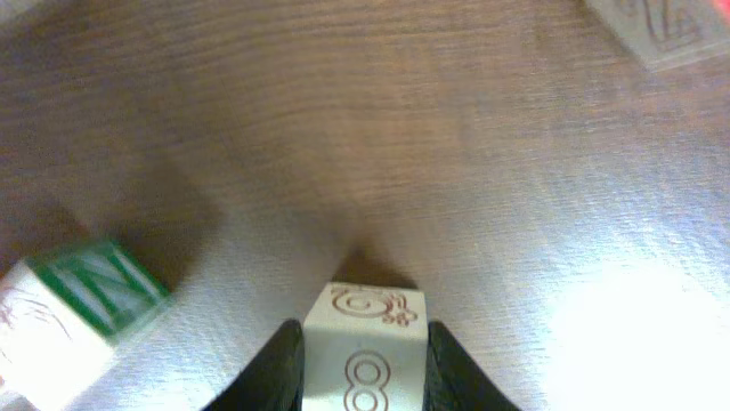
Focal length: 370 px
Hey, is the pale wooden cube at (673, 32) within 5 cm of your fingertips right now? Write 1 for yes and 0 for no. 0
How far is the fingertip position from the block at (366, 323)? 1.3 cm.
